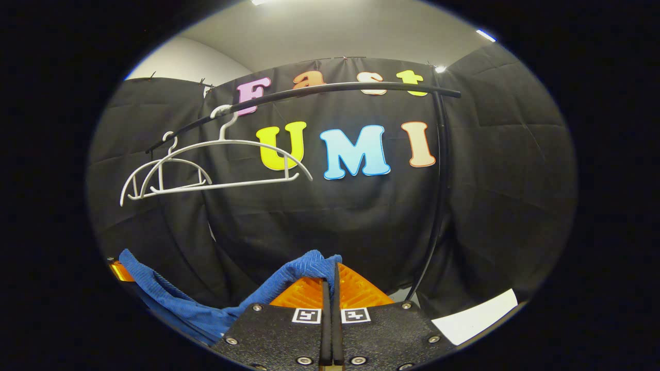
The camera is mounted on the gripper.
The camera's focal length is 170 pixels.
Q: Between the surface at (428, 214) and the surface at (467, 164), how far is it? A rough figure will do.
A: 0.41 meters
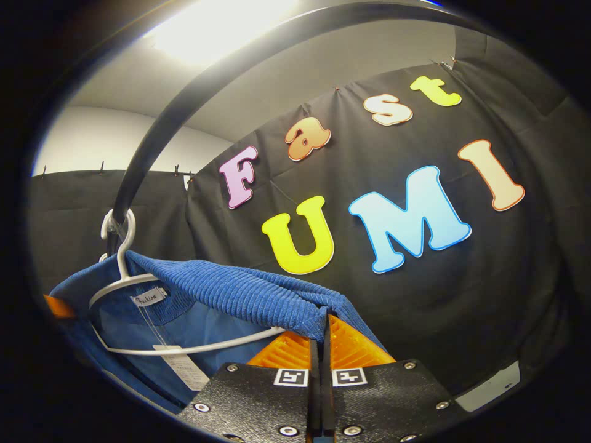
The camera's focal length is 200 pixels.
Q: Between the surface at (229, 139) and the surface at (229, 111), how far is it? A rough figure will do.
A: 0.62 meters
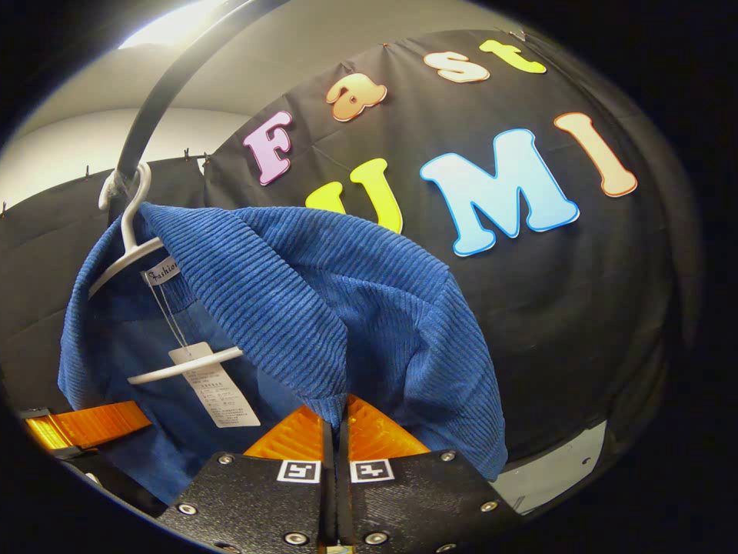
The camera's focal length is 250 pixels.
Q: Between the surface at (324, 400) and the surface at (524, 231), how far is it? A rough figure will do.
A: 0.60 meters
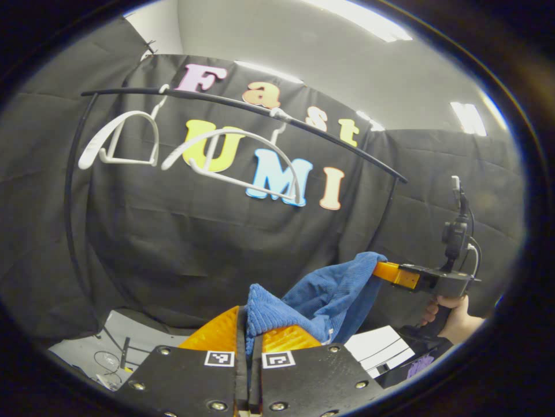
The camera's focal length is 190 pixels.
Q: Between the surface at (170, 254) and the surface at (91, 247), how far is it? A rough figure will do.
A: 0.54 meters
